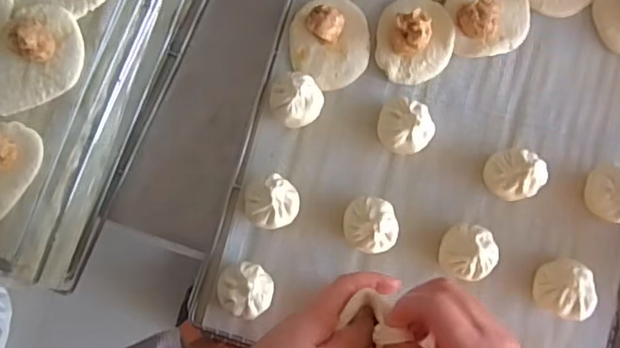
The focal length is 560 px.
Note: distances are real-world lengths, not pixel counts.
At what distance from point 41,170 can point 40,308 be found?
3.582ft

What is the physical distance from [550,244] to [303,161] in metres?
0.263

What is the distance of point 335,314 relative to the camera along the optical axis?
39.5 centimetres

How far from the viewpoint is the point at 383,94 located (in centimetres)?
59.3

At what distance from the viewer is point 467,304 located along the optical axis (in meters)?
0.371

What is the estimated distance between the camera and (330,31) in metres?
0.561

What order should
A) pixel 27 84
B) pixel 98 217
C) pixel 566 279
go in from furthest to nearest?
pixel 98 217
pixel 566 279
pixel 27 84

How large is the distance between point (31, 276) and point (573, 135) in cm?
56.1

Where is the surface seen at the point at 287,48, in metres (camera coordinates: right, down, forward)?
(-0.026, -0.135, 0.589)

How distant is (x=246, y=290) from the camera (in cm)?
53.3

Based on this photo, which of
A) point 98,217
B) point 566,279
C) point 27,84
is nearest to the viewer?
point 27,84

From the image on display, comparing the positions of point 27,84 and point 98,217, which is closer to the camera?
point 27,84

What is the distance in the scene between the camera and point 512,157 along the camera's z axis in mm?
554

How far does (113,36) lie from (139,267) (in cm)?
128.0

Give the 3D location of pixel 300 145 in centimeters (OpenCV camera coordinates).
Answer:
(-1.2, -3.0, 58.8)

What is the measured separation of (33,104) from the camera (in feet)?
1.642

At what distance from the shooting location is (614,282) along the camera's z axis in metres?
0.587

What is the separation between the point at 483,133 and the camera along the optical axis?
597mm

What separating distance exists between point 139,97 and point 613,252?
51.9cm

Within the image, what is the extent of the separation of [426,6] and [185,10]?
26.7 cm

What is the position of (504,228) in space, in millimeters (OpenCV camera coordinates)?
(196, 54, 591)

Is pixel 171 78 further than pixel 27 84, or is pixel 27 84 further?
pixel 171 78

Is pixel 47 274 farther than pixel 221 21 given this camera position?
No
